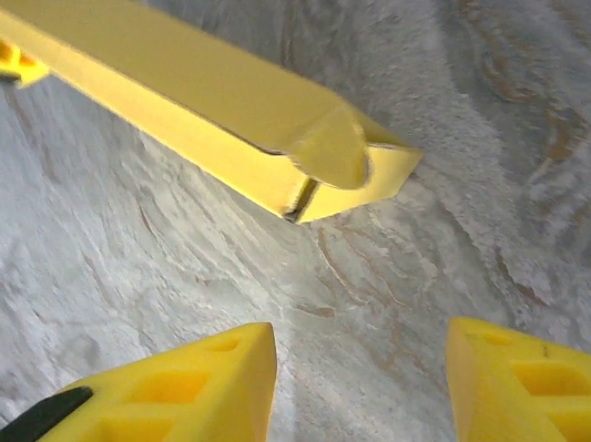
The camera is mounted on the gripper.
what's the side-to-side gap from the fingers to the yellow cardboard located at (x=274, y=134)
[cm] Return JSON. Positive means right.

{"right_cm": -2.3}

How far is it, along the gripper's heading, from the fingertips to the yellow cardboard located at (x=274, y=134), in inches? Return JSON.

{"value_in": 1.7}

